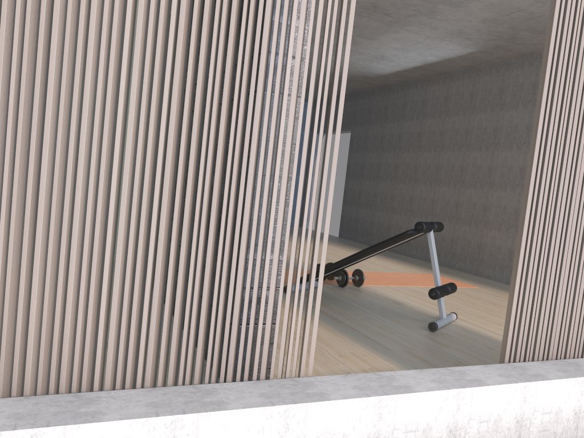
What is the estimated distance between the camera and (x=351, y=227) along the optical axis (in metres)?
9.40

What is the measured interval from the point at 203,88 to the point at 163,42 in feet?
0.56

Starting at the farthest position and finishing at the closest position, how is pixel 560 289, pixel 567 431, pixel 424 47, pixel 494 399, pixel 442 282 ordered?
1. pixel 424 47
2. pixel 442 282
3. pixel 560 289
4. pixel 567 431
5. pixel 494 399

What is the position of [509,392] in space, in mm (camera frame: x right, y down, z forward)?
(809, 645, 1885)

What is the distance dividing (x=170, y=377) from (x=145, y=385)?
0.08 m

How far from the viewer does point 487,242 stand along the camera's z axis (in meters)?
6.44

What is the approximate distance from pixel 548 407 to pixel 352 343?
1232 millimetres

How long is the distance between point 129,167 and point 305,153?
0.56m

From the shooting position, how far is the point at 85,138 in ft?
4.51

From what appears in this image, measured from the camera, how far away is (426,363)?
9.29ft

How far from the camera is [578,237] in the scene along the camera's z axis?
7.48 ft

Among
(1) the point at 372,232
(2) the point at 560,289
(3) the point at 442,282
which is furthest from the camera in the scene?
(1) the point at 372,232

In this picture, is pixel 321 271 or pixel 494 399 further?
pixel 494 399

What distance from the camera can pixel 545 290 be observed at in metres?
2.22

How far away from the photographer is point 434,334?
3457 millimetres

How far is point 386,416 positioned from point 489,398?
452 millimetres

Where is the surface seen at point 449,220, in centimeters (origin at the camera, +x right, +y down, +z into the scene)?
(221, 3, 708)

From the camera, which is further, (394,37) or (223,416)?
(394,37)

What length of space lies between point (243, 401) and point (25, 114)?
3.25 ft

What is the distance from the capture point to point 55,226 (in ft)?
4.50

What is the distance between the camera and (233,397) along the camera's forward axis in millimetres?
1502

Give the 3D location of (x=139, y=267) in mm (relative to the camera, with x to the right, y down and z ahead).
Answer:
(-444, 140, 1471)

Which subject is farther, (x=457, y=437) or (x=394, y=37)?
(x=394, y=37)
